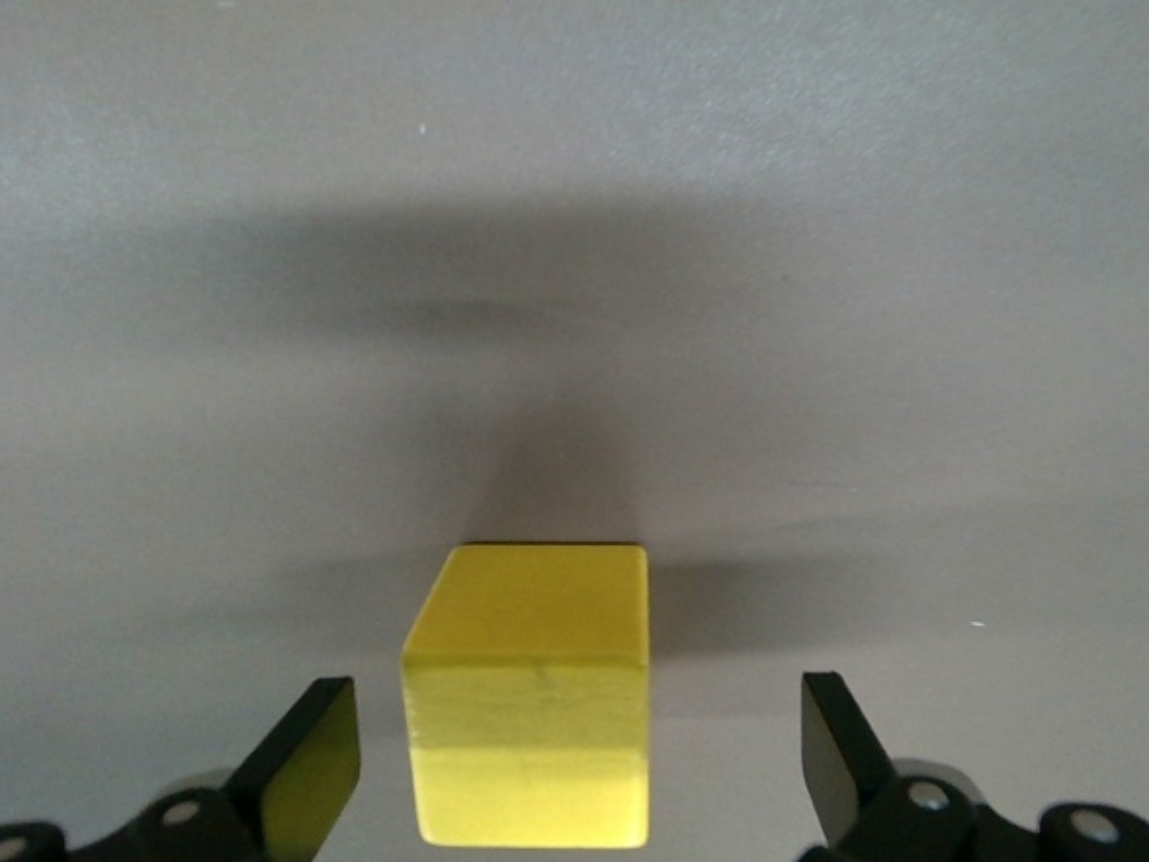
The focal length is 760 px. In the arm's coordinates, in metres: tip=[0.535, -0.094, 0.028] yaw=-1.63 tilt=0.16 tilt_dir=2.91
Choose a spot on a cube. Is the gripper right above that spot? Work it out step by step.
Cube: at (526, 694)
Spot straight below the gripper: (580, 688)
Error right in the picture ≈ -0.008 m
Error up in the picture ≈ 0.012 m
Picture right, in the arm's axes = (cos(yaw), sin(yaw)) = (cos(-1.63), sin(-1.63)) = (-0.059, -0.998)
Picture up, in the arm's axes = (-sin(yaw), cos(yaw)) = (0.998, -0.059)
Move = error right × picture right + error up × picture up = -0.008 × (-0.059, -0.998) + 0.012 × (0.998, -0.059) = (0.012, 0.007) m
Target = tip + move = (0.535, -0.094) + (0.012, 0.007) = (0.547, -0.087) m
Distance to move = √(0.012² + 0.007²) = 0.014 m
Lined up (within 0.02 m)? 0.014 < 0.02, so yes
